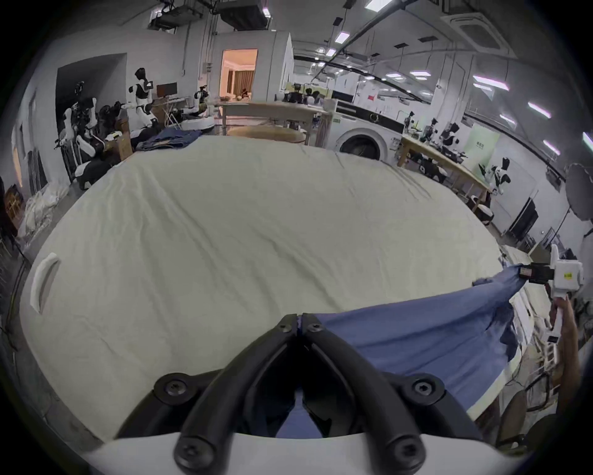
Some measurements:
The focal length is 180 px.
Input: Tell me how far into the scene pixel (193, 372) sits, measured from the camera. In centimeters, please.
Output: Maybe 14.4 centimeters.
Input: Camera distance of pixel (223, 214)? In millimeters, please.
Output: That's 337 millimeters.
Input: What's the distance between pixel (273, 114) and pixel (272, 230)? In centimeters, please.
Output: roughly 120.8 centimeters
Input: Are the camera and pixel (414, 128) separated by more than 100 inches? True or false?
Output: True
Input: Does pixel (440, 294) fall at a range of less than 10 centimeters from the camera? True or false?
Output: False
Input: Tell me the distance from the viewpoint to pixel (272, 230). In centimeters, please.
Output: Maybe 33.1 centimeters.
